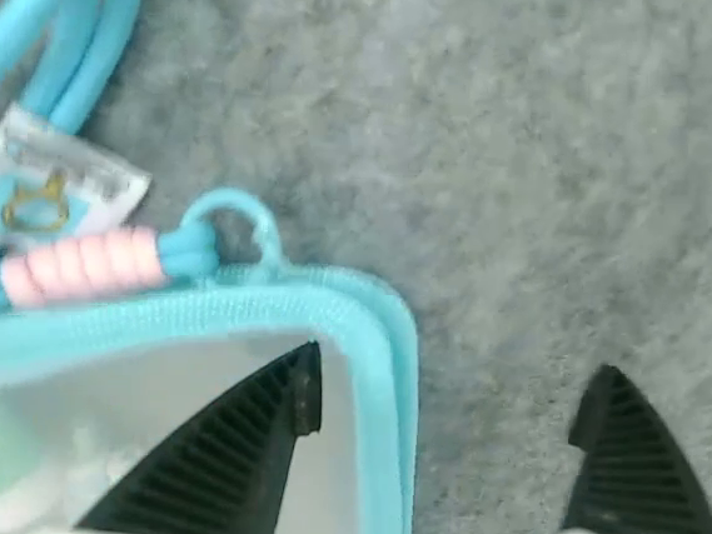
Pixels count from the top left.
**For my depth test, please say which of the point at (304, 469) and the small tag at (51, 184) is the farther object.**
the point at (304, 469)

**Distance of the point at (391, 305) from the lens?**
0.128m

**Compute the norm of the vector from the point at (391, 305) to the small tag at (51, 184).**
0.076m

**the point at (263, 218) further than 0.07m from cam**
yep

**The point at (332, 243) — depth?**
0.124m

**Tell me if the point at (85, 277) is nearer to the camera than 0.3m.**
yep

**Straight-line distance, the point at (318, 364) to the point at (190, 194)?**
0.046m

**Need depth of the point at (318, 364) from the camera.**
0.126m

